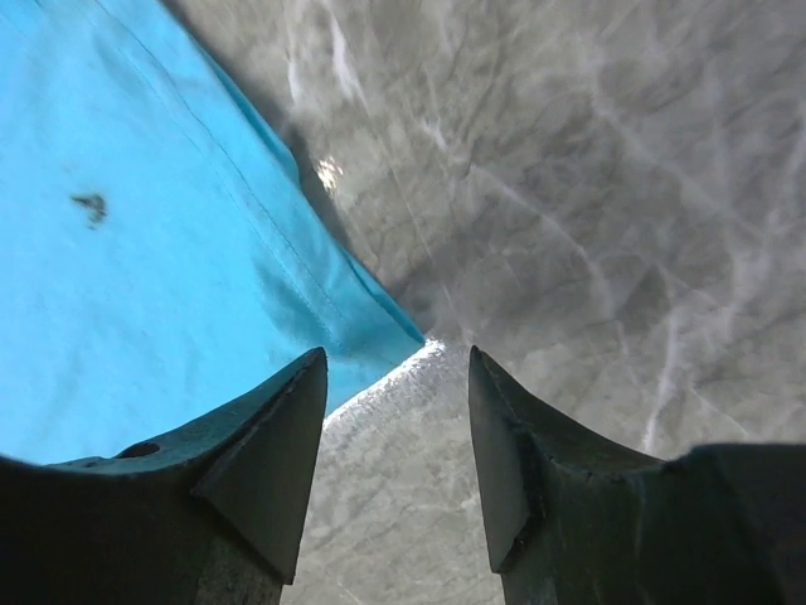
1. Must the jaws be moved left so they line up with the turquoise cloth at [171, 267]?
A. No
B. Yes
B. Yes
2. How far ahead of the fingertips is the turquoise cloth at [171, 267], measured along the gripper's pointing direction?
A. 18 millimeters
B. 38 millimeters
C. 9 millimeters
B. 38 millimeters
